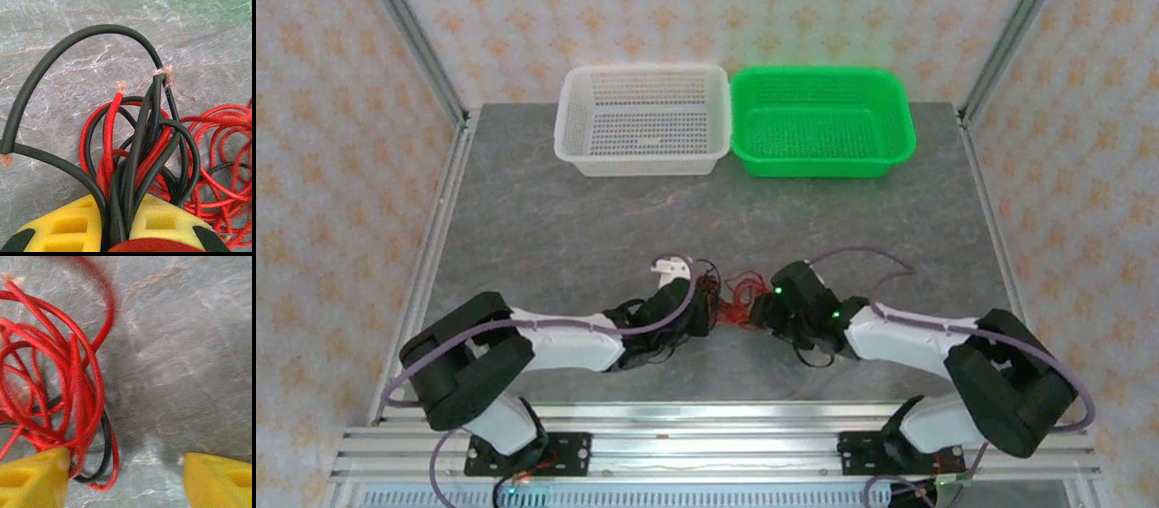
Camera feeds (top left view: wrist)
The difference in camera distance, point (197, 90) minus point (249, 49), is -4.8 cm.
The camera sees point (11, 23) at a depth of 13.4 cm.
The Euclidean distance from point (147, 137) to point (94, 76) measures 7.7 cm.
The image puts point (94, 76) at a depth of 14.5 cm.
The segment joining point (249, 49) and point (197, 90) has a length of 10.1 cm.
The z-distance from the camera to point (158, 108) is 8.6 cm.
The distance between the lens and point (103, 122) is 13.7 cm.
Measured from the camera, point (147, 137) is 8.7 cm away.
